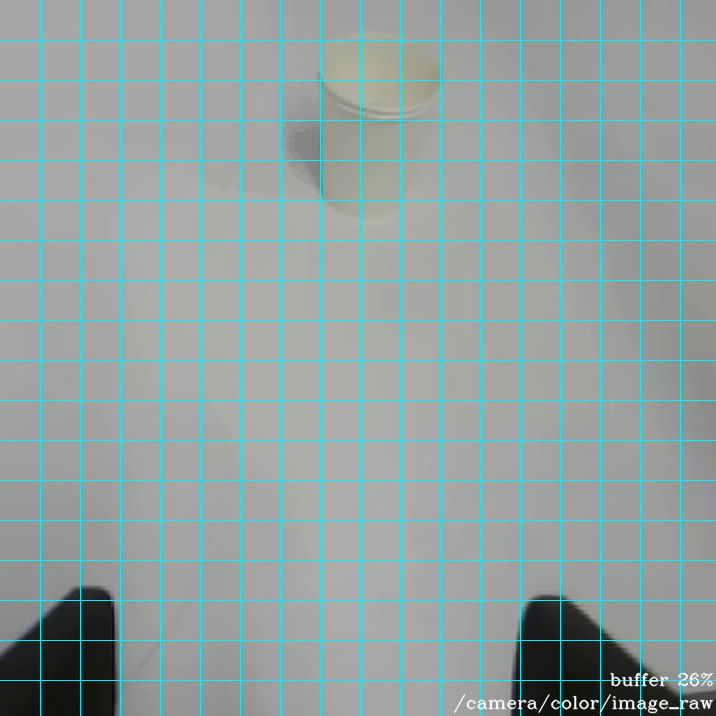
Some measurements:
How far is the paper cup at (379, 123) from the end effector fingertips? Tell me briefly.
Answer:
It measures 40.1 cm.
